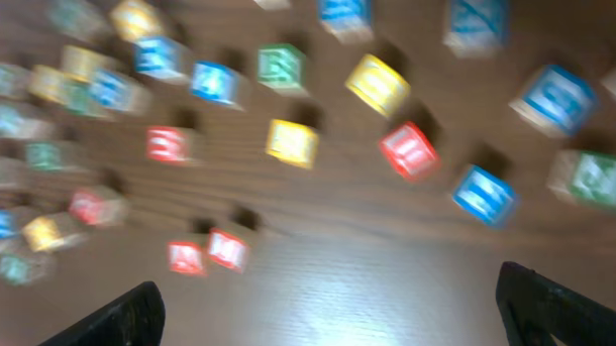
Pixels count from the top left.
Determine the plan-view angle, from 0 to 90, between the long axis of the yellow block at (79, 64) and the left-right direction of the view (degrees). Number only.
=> 15
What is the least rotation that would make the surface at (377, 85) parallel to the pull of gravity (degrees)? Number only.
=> 86
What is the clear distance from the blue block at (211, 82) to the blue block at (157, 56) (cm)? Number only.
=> 2.6
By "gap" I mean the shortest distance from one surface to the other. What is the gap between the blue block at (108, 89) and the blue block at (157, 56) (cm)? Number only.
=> 2.2
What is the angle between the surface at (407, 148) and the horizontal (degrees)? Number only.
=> 1
